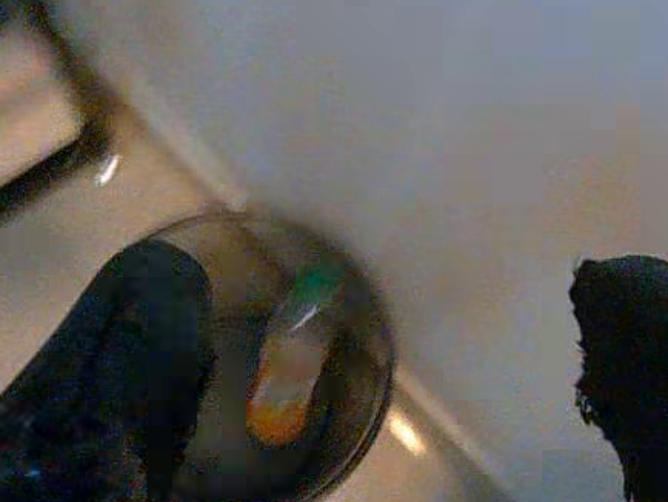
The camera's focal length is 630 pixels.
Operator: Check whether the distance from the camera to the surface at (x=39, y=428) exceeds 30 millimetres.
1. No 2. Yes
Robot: 2. Yes
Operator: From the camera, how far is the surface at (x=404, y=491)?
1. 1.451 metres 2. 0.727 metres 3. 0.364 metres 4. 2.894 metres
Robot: 2. 0.727 metres
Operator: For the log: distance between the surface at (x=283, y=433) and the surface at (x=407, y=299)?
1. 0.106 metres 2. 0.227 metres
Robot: 2. 0.227 metres
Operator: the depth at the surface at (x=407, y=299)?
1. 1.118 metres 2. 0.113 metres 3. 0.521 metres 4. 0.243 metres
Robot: 3. 0.521 metres
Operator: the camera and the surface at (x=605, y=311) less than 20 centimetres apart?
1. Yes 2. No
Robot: 1. Yes
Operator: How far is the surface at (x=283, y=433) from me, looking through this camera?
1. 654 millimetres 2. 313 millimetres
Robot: 1. 654 millimetres
